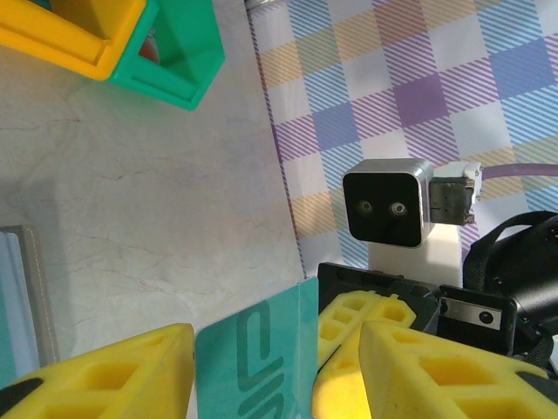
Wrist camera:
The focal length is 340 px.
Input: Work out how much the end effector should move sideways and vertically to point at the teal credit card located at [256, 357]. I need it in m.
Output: 0.006 meters to the left, then 0.007 meters down
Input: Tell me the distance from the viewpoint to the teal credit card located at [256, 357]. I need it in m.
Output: 0.096 meters
